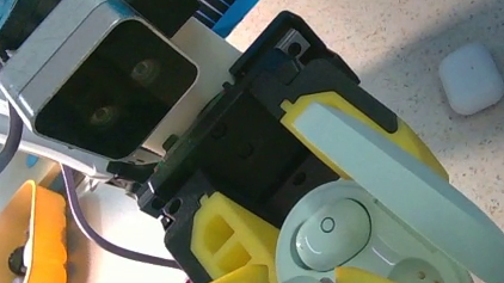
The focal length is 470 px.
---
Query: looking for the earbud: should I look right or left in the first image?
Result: right
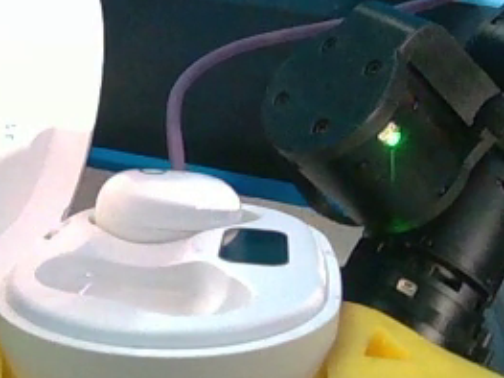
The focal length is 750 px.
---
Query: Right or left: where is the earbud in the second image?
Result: left
